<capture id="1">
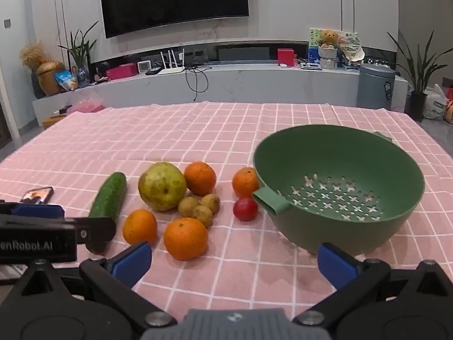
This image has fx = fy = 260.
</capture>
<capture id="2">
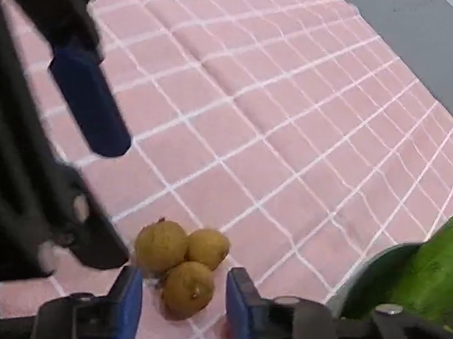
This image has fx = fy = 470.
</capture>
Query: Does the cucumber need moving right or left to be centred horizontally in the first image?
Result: right
